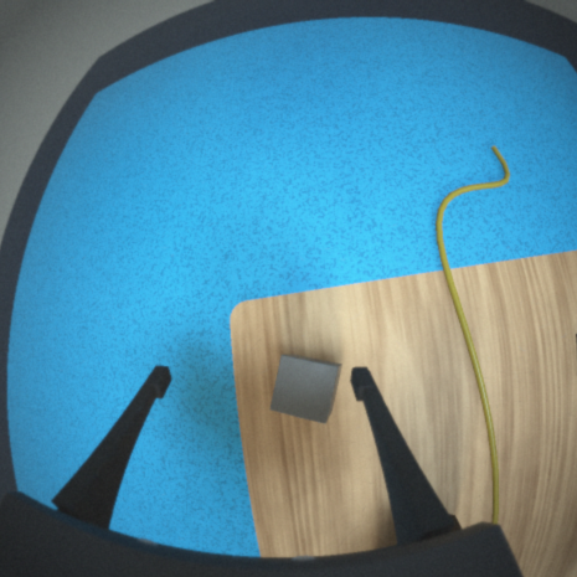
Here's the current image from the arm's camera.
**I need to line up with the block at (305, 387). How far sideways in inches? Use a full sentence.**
With respect to the gripper tips, the lateral displacement of the block at (305, 387) is 1.0 inches to the right.

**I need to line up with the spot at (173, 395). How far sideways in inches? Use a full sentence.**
With respect to the gripper tips, the lateral displacement of the spot at (173, 395) is 3.3 inches to the left.

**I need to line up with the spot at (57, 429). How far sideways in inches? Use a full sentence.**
With respect to the gripper tips, the lateral displacement of the spot at (57, 429) is 11.5 inches to the left.

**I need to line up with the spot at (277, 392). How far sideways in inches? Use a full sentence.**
With respect to the gripper tips, the lateral displacement of the spot at (277, 392) is 0.3 inches to the right.

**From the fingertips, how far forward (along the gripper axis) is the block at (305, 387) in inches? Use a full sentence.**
To be level with the block at (305, 387), the gripper must still advance 0.7 inches.

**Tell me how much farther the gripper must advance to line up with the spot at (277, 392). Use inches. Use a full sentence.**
The forward offset of the spot at (277, 392) from the gripper's fingertips along the tool axis is 0.8 inches.

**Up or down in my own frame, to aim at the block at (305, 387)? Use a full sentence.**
Aiming the end effector at the block at (305, 387) requires, in the camera image, a move down.

